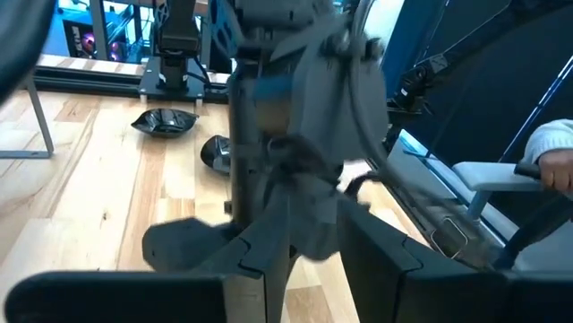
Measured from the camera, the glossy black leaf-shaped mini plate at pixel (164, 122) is 47.7 cm away.
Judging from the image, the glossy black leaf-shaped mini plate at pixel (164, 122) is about 9.6 cm long.
